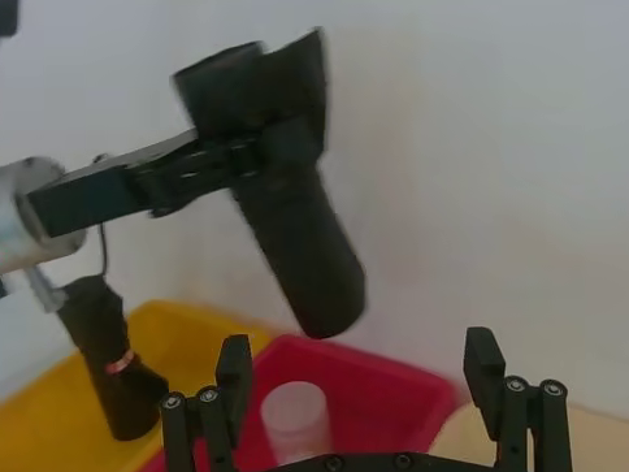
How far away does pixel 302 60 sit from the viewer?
0.223 m

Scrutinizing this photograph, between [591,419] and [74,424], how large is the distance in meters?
0.462

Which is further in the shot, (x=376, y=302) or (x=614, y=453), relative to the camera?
(x=376, y=302)

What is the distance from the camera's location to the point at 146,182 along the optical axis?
23.0 cm

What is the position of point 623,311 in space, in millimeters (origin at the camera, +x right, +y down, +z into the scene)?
(195, 48, 313)

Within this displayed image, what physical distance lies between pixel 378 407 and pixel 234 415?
0.334 metres

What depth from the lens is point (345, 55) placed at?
350mm

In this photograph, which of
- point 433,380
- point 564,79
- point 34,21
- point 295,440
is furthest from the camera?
point 34,21

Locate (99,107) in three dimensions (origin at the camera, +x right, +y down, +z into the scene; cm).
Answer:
(-22.1, -13.3, 53.3)

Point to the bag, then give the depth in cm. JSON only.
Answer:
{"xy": [304, 236], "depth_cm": 25.7}

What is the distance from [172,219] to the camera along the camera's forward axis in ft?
1.785

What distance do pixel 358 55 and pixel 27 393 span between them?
1.368 ft

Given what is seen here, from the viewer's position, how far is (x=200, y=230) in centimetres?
52.5

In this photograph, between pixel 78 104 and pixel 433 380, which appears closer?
pixel 433 380

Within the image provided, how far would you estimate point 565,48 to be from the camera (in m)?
0.269

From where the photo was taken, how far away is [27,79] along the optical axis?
58.7cm

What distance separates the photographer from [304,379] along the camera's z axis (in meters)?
0.485
